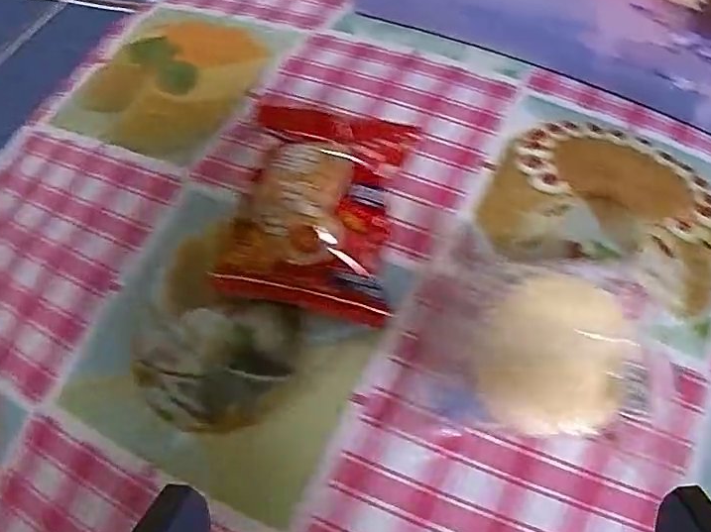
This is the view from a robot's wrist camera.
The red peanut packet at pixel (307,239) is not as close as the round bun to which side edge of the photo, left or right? Right
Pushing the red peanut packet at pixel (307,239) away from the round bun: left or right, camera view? Left
